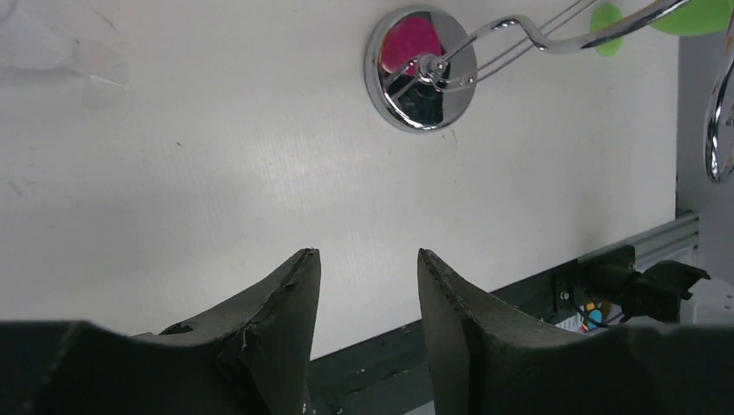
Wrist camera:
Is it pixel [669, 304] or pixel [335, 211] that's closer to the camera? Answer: Pixel [335, 211]
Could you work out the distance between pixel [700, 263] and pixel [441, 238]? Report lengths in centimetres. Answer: 65.0 centimetres
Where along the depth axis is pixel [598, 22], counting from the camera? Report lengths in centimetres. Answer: 56.3 centimetres
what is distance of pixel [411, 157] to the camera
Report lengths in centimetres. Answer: 46.8 centimetres
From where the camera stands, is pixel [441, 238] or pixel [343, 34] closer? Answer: Pixel [343, 34]
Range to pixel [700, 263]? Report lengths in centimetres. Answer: 76.8 centimetres
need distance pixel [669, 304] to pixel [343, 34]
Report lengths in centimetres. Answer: 55.4 centimetres
